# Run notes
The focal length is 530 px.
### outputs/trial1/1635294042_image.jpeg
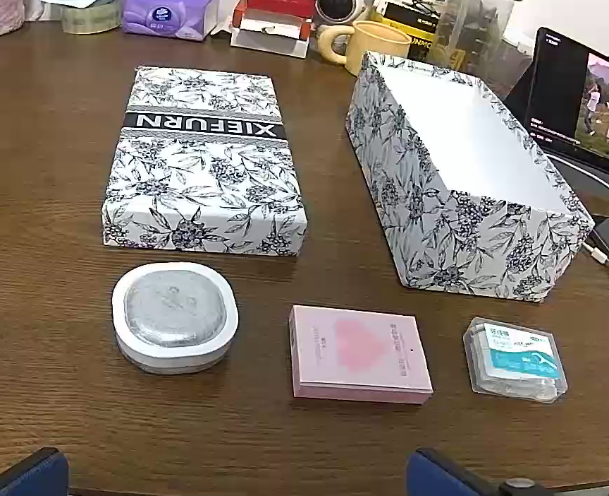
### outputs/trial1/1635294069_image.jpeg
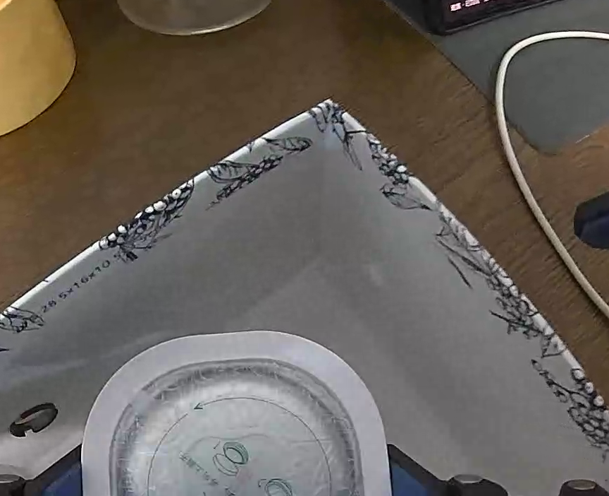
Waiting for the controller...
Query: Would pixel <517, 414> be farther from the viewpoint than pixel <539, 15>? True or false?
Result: False
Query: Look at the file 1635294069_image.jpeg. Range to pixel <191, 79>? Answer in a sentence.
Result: The picture puts pixel <191, 79> at a depth of 0.267 meters.
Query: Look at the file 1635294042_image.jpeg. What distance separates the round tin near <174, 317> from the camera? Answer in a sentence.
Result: Relative to the camera, the round tin near <174, 317> sits at a depth of 0.312 meters.
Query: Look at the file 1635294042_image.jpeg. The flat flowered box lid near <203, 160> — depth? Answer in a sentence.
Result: The flat flowered box lid near <203, 160> is at a depth of 0.435 meters.
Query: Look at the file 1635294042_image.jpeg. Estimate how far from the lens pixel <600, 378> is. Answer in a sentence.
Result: The z-distance from the camera to pixel <600, 378> is 0.413 meters.
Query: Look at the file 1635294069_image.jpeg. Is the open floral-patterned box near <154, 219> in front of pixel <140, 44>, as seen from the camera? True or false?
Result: True
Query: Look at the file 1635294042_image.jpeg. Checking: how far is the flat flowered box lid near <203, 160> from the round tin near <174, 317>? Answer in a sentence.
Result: The estimated distance from the round tin near <174, 317> to the flat flowered box lid near <203, 160> is 0.170 meters.
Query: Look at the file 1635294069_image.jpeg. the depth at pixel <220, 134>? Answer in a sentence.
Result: Relative to the camera, pixel <220, 134> sits at a depth of 0.250 meters.
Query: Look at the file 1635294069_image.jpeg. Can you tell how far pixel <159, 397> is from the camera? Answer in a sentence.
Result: In camera coordinates, pixel <159, 397> has a depth of 0.114 meters.
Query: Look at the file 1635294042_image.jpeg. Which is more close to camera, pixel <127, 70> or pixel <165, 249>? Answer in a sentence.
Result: Comparing how far pixel <127, 70> and pixel <165, 249> are from the camera, the nearer is pixel <165, 249>.
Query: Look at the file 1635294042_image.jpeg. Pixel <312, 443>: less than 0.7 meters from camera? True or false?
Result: True
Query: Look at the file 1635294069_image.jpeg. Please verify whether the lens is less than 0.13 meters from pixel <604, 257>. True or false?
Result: False
